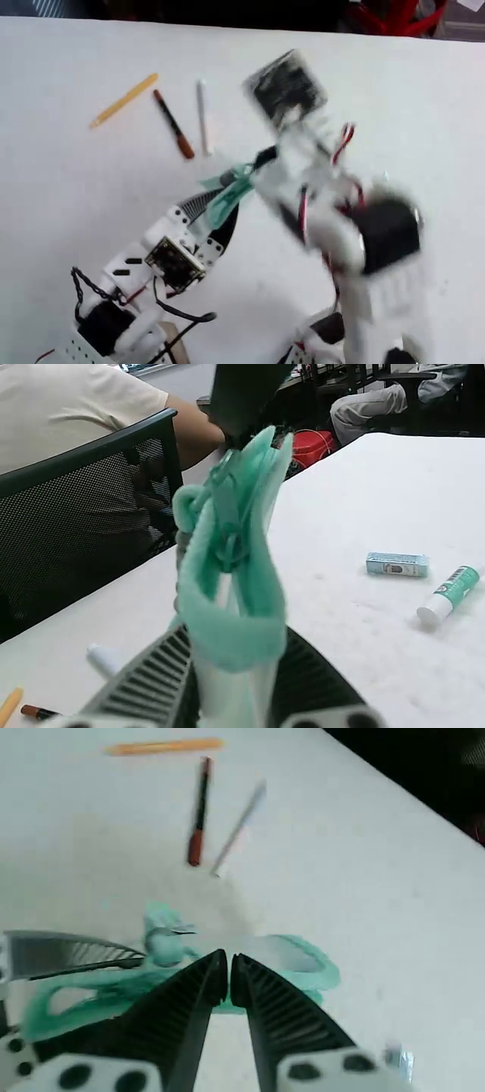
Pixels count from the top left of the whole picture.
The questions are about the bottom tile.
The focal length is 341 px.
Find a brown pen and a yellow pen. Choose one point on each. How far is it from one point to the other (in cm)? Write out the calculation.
Brown pen: at (199, 813), depth ≈ 38.5 cm
Yellow pen: at (162, 745), depth ≈ 40.4 cm
Offset in the image plane ≈ 9.6 cm
Depth offset = 40.4 - 38.5 = 1.9 cm
Total distance = sqrt(offset in the image plane^2 + depth offset^2) = sqrt(9.6^2 + 1.9^2) = 9.8 cm
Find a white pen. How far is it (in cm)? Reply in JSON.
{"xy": [239, 829], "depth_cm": 39.2}
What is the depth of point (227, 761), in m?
0.418
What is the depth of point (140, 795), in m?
0.386
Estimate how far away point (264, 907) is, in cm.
37.1
